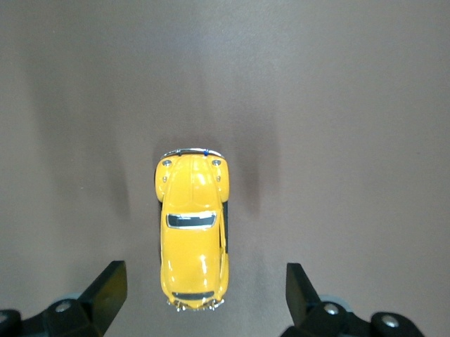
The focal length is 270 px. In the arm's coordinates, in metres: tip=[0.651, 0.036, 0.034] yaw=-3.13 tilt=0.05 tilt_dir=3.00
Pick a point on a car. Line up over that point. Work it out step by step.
Car: at (193, 239)
Where the gripper would land: (208, 266)
Offset right in the image: about -0.009 m
Offset up in the image: about 0.018 m
Image right, in the arm's axes = (cos(yaw), sin(yaw)) = (cos(-3.13), sin(-3.13)) = (-1.000, -0.012)
Image up, in the arm's axes = (-sin(yaw), cos(yaw)) = (0.012, -1.000)
Move = offset right * image right + offset up * image up = -0.009 * (-1.000, -0.012) + 0.018 * (0.012, -1.000) = (0.009, -0.018) m
Target = tip + move = (0.651, 0.036) + (0.009, -0.018) = (0.660, 0.018) m
Distance to move = sqrt(0.009^2 + (-0.018)^2) = 0.02012 m
Lined up before moving (within 0.02 m)? 0.02012 >= 0.02, so no
